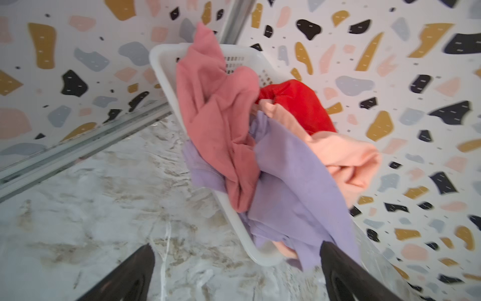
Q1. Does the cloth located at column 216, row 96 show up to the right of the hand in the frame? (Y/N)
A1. N

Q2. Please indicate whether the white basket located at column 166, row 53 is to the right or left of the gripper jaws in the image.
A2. Left

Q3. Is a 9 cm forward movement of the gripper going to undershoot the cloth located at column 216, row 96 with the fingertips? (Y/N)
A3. Y

